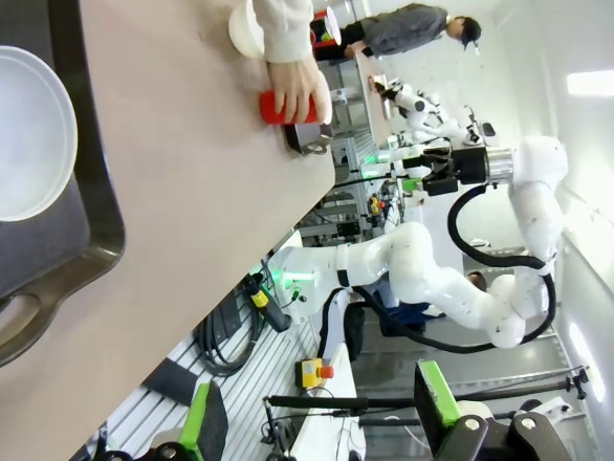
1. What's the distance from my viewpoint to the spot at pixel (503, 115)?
about 151.7 in
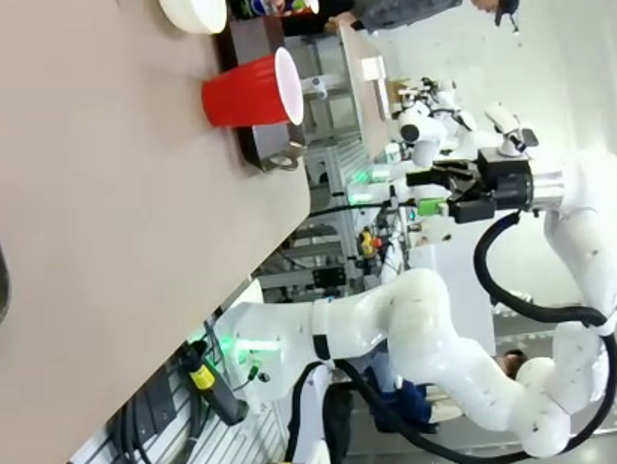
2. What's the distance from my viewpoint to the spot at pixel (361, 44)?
about 102.7 in
